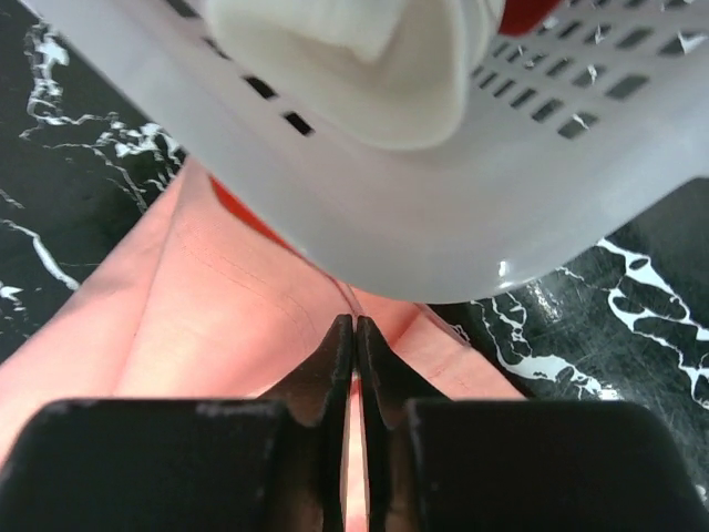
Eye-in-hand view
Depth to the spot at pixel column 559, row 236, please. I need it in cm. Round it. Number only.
8
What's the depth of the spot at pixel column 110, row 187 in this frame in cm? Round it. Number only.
20
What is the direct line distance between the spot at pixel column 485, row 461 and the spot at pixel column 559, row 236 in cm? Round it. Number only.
6
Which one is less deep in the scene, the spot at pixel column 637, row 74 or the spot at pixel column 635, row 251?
spot at pixel column 637, row 74
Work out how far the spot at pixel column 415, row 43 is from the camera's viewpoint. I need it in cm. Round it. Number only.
9
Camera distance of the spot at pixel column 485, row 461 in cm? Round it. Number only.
3
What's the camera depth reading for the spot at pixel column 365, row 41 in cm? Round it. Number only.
9
